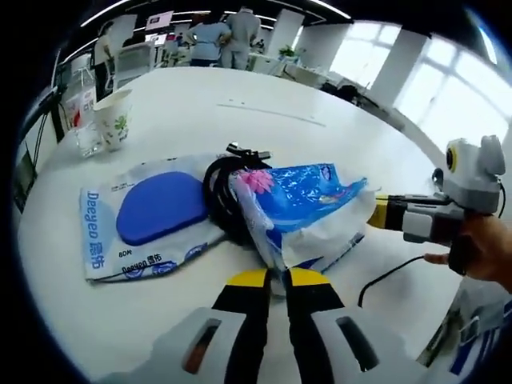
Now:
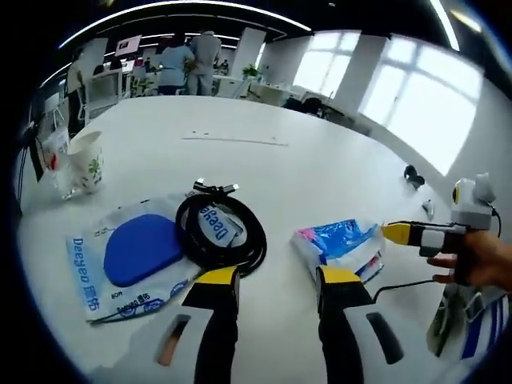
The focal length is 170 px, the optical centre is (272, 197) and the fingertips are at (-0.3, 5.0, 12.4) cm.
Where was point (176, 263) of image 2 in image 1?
[196, 224]
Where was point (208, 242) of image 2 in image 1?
[236, 205]
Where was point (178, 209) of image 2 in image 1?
[208, 169]
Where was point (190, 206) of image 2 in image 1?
[221, 168]
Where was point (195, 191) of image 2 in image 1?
[227, 153]
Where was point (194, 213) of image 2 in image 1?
[225, 175]
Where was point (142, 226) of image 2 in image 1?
[166, 183]
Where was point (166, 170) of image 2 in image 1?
[197, 132]
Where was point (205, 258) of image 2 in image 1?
[229, 221]
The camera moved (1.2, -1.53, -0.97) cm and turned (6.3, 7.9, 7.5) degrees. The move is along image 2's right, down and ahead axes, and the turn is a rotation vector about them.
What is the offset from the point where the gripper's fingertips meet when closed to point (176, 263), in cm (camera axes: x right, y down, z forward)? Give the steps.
In image 1: (196, 224)
Lens distortion: too large to triangulate
Estimated depth ≈ 14.6 cm
Right of the camera ≈ -10.0 cm
Down from the camera ≈ 6.8 cm
Offset = (right, down, depth) − fingertips = (-10.0, 6.8, 14.6) − (-0.3, 5.0, 12.4) = (-9.7, 1.8, 2.2) cm
If I closed now, would that point be between the fingertips? no
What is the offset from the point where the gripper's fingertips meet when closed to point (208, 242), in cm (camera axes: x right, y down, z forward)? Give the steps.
In image 1: (236, 205)
Lens distortion: too large to triangulate
Estimated depth ≈ 16.4 cm
Right of the camera ≈ -6.7 cm
Down from the camera ≈ 4.7 cm
Offset = (right, down, depth) − fingertips = (-6.7, 4.7, 16.4) − (-0.3, 5.0, 12.4) = (-6.4, -0.3, 4.0) cm
If I closed now, would that point be between the fingertips? no
